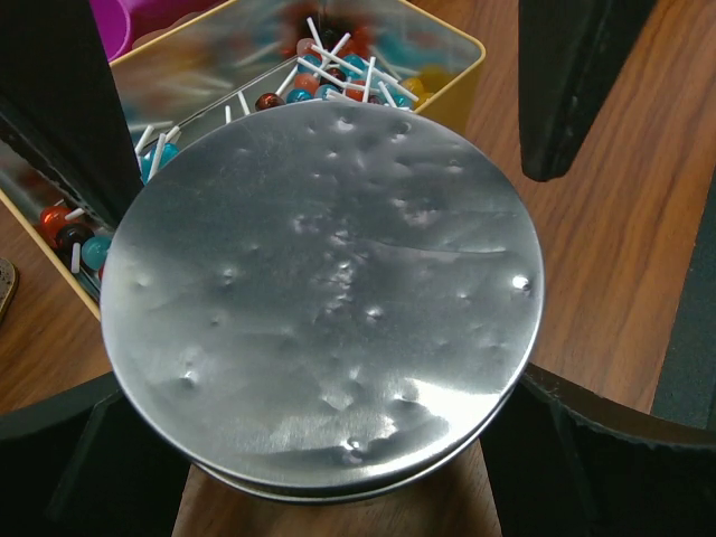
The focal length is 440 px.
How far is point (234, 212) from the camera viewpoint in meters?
0.09

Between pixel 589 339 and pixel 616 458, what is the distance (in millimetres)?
129

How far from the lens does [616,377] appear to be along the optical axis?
17.2cm

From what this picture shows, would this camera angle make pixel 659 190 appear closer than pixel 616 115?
Yes

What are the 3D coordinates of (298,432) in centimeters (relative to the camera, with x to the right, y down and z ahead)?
(-1.0, 2.5, 6.8)

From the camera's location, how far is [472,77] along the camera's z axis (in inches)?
7.62

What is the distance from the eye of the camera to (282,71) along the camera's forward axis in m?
0.24

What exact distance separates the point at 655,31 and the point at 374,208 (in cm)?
31.1

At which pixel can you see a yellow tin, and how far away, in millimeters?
(459, 87), 188 millimeters

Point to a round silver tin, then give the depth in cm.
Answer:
[324, 301], 7.8 cm

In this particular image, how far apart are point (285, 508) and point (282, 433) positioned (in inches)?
3.89

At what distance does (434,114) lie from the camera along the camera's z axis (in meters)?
0.19

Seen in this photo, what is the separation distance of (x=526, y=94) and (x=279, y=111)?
0.05 meters

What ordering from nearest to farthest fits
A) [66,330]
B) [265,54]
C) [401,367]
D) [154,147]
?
[401,367]
[66,330]
[154,147]
[265,54]

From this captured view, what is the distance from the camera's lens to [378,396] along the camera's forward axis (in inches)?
2.77

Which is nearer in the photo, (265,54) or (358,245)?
(358,245)

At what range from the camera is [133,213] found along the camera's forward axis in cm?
8.7

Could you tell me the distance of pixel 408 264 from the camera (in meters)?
0.08

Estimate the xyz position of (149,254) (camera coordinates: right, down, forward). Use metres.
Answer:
(-0.041, -0.003, 0.082)
